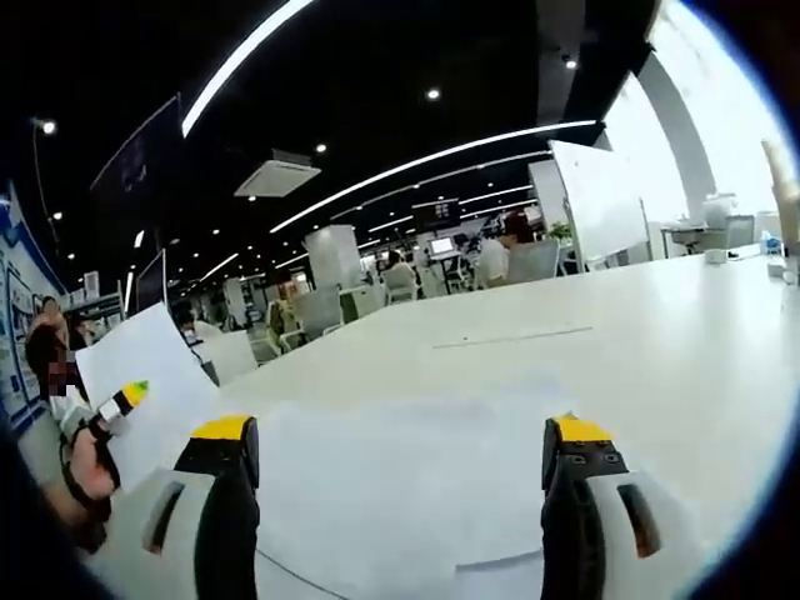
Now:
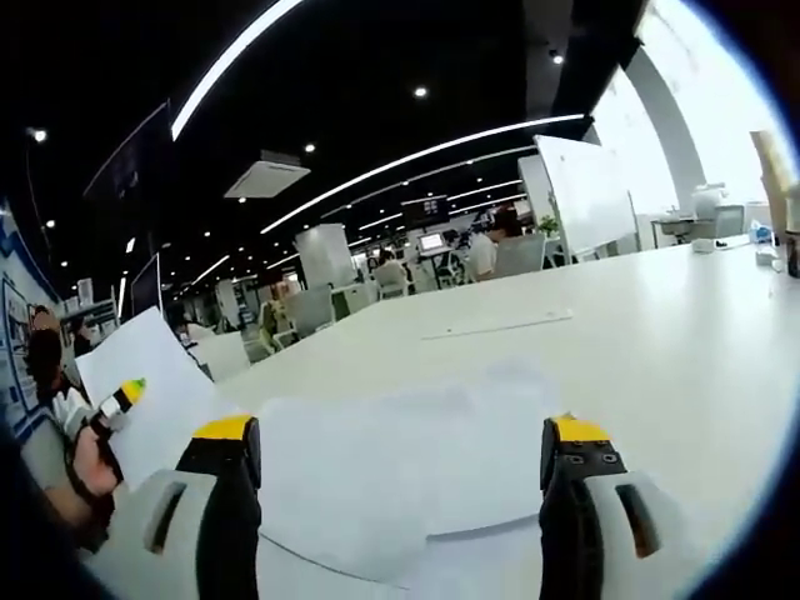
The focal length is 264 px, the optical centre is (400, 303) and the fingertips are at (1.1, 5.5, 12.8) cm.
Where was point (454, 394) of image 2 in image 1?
[465, 406]
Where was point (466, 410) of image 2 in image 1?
[478, 423]
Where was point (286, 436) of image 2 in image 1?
[289, 443]
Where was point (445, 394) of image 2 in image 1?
[456, 405]
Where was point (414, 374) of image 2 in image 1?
[428, 384]
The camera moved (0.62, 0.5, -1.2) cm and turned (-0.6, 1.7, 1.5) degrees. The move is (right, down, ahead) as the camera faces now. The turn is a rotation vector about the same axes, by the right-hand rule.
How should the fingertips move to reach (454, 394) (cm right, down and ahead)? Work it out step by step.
Match in image 1: (465, 406)
Lens distortion: small
Corrected for the turn = (465, 406) rotated by (0.6, -1.7, -1.5) degrees = (459, 401)
Disparity in y = 401 - 394 = 7 px, too small to triangulate
Depth ≈ 27.8 cm
Right of the camera ≈ 6.0 cm
Down from the camera ≈ 10.2 cm
Offset = (right, down, depth) - fingertips = (6.0, 10.2, 27.8) - (1.1, 5.5, 12.8) = (4.9, 4.7, 15.0) cm
Between the fingers? no
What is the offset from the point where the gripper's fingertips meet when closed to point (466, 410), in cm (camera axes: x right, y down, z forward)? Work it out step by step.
Match in image 1: (478, 423)
Lens distortion: small
Corrected for the turn = (478, 423) rotated by (0.6, -1.7, -1.5) degrees = (472, 417)
Disparity in y = 417 - 410 = 7 px, too small to triangulate
Depth ≈ 23.9 cm
Right of the camera ≈ 6.5 cm
Down from the camera ≈ 10.6 cm
Offset = (right, down, depth) - fingertips = (6.5, 10.6, 23.9) - (1.1, 5.5, 12.8) = (5.4, 5.1, 11.1) cm
Between the fingers? no
